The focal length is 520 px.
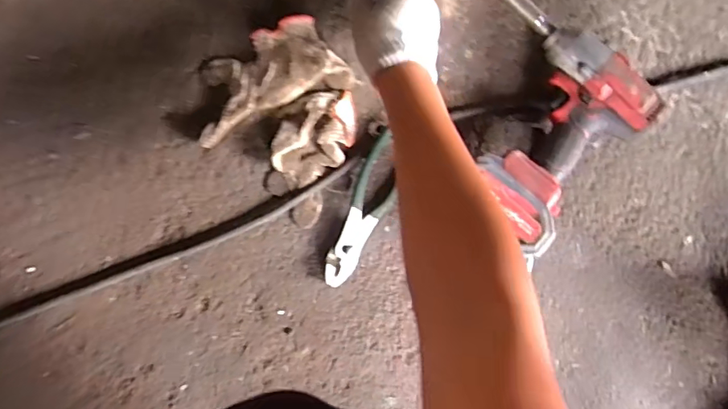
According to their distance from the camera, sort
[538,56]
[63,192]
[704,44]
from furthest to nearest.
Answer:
[704,44] → [538,56] → [63,192]

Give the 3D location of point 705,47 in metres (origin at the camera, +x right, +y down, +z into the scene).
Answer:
(0.454, -0.208, 0.693)

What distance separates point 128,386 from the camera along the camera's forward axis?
0.567 meters

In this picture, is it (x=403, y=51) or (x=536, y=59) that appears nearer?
(x=403, y=51)

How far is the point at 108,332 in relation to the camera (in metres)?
0.562

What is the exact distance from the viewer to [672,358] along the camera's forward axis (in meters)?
0.666

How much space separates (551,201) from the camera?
1.865 feet

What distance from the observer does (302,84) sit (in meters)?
0.579

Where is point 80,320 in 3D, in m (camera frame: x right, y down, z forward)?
(-0.305, 0.124, 0.556)

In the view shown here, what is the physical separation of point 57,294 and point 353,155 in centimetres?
35.3

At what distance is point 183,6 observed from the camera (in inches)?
22.20

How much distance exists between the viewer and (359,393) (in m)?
0.612

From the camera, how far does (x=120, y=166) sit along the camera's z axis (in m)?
0.556

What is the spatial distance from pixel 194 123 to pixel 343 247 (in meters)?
0.216

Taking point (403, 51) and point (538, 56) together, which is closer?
point (403, 51)

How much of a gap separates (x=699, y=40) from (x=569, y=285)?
1.221 feet

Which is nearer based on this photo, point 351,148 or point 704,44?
point 351,148

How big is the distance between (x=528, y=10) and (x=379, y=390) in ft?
1.568

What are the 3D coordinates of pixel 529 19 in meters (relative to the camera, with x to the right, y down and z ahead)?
(0.196, -0.219, 0.614)

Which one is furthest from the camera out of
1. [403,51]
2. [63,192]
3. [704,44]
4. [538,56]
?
[704,44]

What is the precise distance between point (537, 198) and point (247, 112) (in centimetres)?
32.7

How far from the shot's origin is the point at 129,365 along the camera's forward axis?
1.860ft

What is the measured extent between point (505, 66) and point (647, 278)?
1.058 ft
